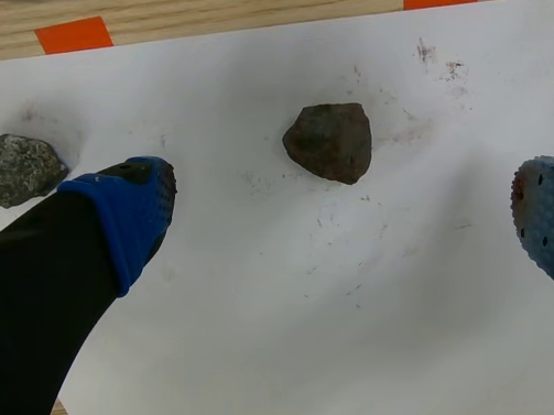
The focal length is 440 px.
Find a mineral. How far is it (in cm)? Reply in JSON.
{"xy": [327, 140], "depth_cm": 11.8}
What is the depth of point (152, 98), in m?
0.131
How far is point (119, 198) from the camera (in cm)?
8.8
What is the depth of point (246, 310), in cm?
17.1
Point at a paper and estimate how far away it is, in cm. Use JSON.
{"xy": [314, 334], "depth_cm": 17.7}
